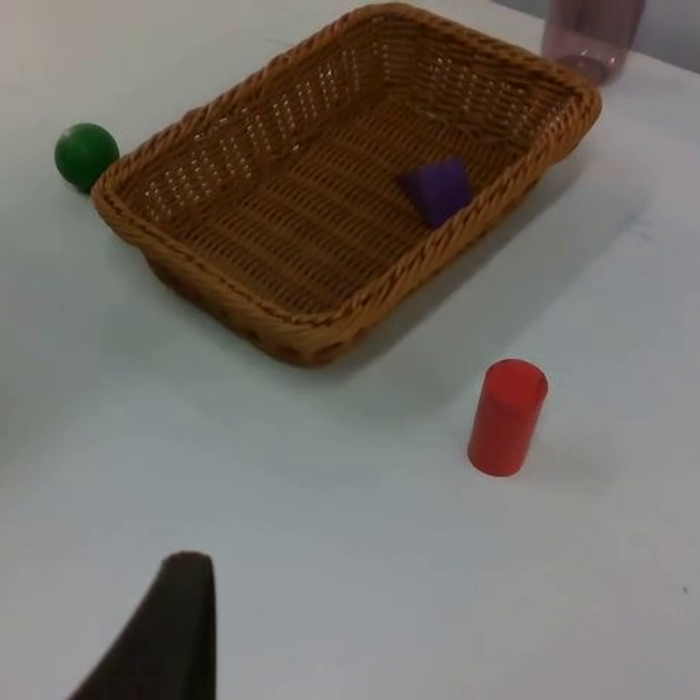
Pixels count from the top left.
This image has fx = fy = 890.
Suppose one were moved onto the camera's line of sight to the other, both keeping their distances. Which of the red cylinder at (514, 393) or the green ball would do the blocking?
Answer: the red cylinder
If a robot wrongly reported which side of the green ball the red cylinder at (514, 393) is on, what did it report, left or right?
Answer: left
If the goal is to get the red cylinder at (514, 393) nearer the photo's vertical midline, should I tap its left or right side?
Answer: right
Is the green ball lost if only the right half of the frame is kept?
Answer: yes
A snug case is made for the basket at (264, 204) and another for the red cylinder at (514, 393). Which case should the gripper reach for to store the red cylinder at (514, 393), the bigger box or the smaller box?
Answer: the smaller box
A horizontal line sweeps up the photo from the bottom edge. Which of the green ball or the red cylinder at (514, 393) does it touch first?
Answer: the red cylinder
